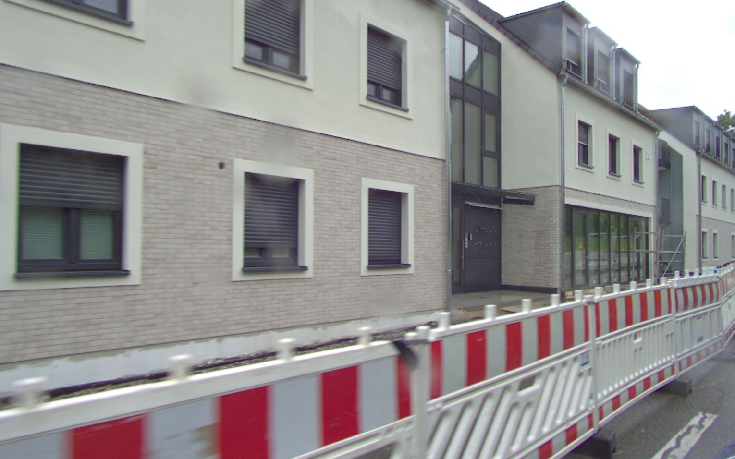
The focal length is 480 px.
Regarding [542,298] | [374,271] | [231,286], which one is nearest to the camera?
[231,286]

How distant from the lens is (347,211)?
8031 mm

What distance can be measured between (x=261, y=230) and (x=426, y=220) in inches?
149

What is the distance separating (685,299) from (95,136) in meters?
6.70

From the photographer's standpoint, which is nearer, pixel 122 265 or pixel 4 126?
pixel 4 126

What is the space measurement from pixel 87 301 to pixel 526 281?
1225 cm

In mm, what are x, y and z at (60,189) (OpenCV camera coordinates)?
(-3413, -428, 5054)

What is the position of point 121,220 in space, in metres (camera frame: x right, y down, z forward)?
(-2.97, -0.11, 5.56)

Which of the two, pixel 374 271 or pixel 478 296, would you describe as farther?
pixel 478 296

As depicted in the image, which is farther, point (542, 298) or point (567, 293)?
point (567, 293)

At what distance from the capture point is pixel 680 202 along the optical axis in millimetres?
26123

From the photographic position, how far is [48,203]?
16.4 ft

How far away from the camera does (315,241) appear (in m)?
7.51

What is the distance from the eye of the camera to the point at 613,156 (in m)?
17.8

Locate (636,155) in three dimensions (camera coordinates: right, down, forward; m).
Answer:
(9.85, -2.63, 18.47)

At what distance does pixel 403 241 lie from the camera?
365 inches

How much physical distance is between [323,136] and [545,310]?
256 inches

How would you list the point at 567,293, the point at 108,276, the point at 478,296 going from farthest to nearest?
the point at 567,293 > the point at 478,296 > the point at 108,276

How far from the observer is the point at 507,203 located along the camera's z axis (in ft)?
49.3

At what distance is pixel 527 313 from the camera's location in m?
10.9

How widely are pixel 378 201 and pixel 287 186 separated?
207cm

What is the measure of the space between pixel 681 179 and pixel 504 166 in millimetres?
16315

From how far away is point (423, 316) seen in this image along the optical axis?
30.9 ft
